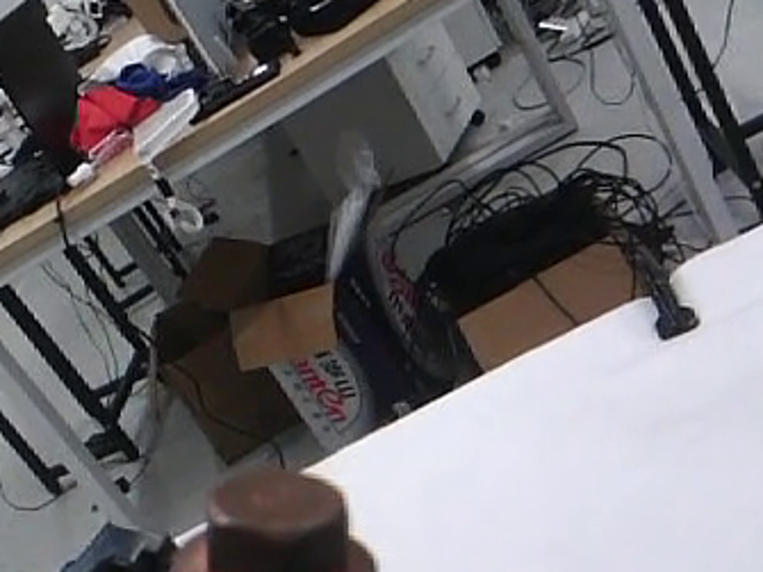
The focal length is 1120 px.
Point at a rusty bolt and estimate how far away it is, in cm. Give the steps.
Pixel: (260, 564)
Opposite edges: (185, 546), (361, 546)
Apparent size = 361 − 185 = 176 px
True size ≈ 1.8 cm
Depth = focal length × true size ÷ apparent size = 1120 × 1.8 ÷ 176 = 11.5 cm
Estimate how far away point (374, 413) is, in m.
2.159
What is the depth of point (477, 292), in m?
2.068
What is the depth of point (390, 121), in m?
3.179
